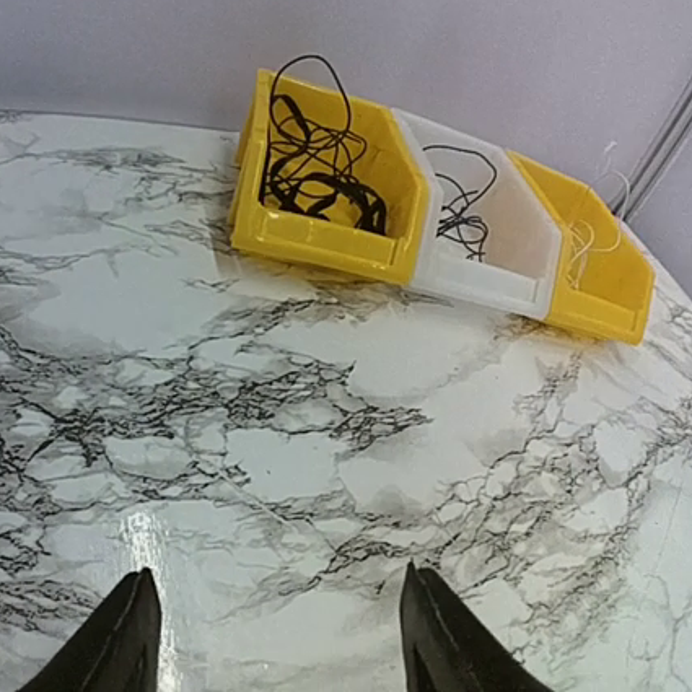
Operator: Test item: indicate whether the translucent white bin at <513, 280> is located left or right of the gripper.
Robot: right
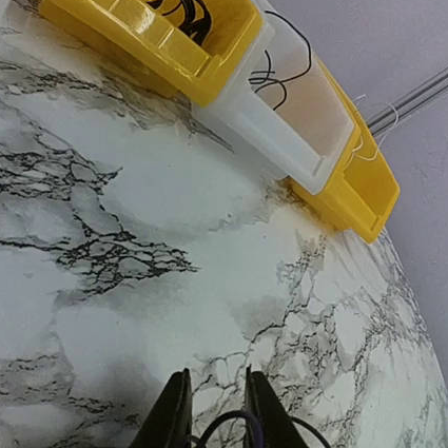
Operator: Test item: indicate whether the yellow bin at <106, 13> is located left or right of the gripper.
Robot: left
